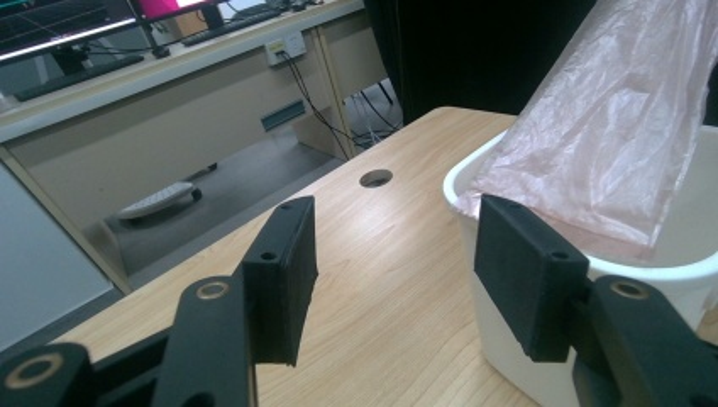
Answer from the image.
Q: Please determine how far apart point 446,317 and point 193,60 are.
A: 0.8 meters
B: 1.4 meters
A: B
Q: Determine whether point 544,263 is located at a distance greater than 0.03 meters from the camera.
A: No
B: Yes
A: B
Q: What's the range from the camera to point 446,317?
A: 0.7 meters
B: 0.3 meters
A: B
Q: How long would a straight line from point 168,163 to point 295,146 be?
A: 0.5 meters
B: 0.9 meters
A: B
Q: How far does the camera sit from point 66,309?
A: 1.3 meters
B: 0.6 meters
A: A
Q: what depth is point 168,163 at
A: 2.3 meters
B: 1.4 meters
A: B
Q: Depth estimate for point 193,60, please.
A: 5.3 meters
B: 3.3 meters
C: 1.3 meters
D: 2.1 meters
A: C
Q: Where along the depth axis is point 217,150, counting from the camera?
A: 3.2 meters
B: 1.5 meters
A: B
